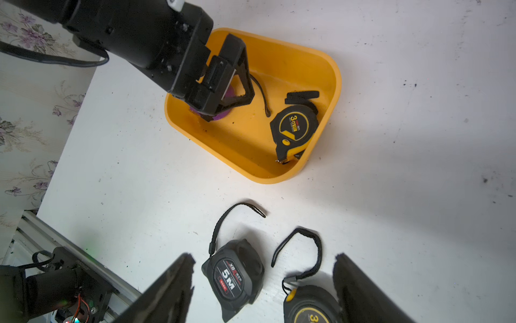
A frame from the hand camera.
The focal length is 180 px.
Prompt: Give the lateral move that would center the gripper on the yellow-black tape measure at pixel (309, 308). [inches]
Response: Right 2.0 in.

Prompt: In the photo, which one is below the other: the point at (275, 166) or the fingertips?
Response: The fingertips.

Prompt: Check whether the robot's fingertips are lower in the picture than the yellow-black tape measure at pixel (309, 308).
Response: No.

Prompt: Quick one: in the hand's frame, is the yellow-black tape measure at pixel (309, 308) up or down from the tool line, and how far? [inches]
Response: Down 4.7 in.

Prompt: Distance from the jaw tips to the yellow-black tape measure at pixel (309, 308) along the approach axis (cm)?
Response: 4.0 cm.

